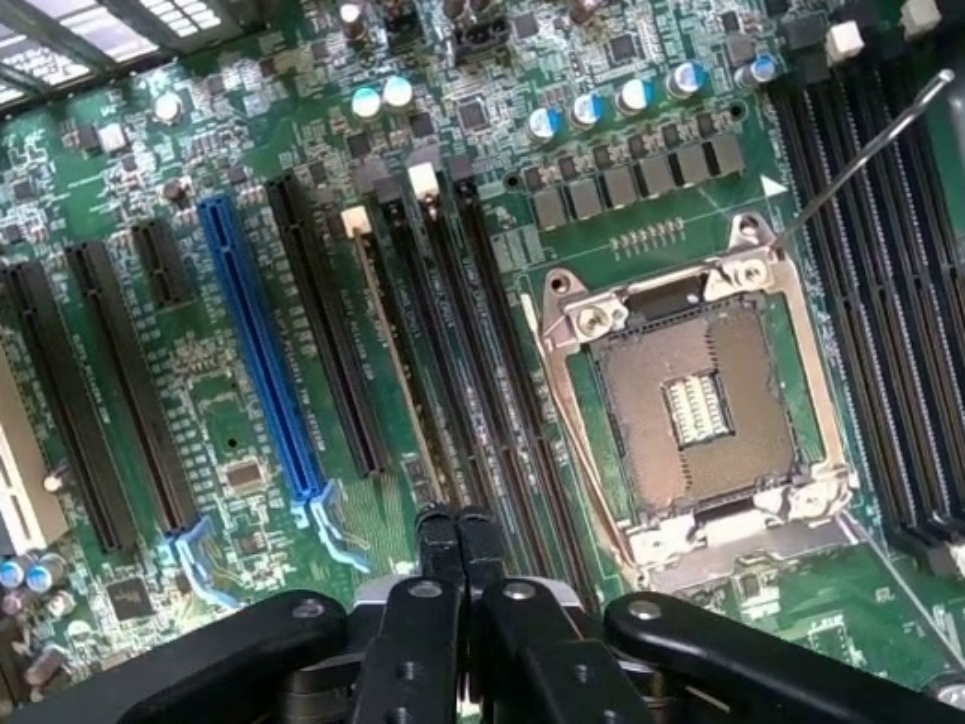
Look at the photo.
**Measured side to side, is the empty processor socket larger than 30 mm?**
Yep.

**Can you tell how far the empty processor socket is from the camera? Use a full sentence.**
The empty processor socket sits 212 mm from the camera.

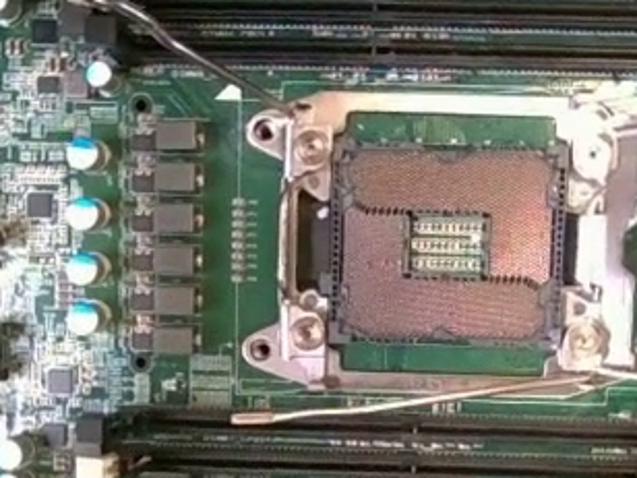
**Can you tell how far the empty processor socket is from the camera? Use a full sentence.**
The empty processor socket sits 207 mm from the camera.

